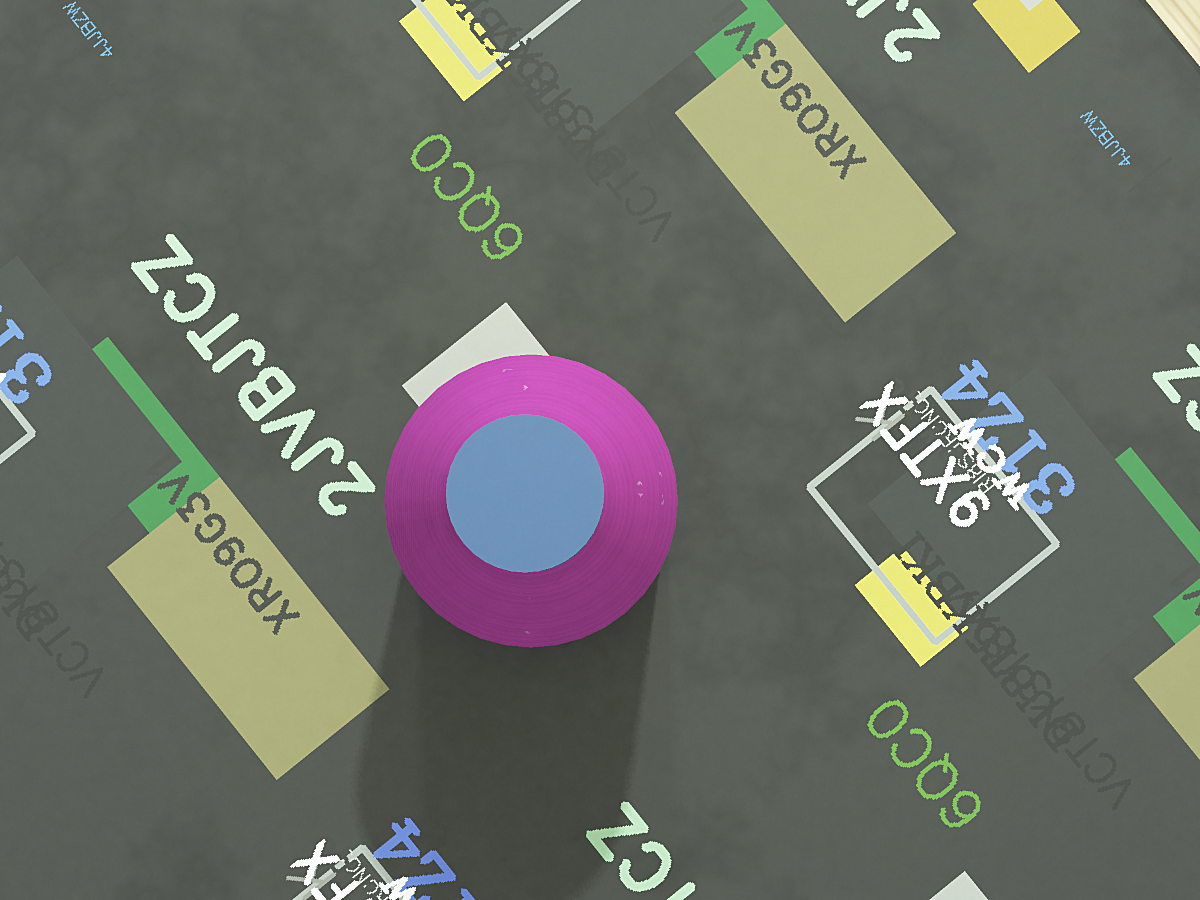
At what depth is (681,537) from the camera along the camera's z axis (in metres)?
0.707

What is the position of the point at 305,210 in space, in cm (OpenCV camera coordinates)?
(-7.2, -5.9, 71.0)

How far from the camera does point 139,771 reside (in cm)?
70.4

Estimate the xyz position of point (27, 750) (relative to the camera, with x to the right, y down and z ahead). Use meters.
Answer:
(-0.139, 0.073, 0.704)

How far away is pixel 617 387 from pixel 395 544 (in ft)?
0.183

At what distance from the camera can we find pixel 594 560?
1.889 ft

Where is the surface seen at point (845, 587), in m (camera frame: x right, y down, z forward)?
(0.060, 0.033, 0.706)

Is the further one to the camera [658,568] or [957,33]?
[957,33]

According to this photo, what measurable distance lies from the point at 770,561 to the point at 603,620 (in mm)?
119

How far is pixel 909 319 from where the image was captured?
70.9 centimetres

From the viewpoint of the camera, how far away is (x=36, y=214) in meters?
0.710

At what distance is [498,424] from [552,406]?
29 mm

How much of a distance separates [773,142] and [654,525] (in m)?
0.154

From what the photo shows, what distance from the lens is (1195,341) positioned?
709 mm

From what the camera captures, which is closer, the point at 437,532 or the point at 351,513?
the point at 437,532

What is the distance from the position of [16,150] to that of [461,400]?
0.589ft

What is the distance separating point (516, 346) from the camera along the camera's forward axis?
0.709 metres

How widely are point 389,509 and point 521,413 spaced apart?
0.040m

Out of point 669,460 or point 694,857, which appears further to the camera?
point 694,857

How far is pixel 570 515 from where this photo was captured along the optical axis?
550 millimetres

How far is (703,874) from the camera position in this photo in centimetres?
70.3
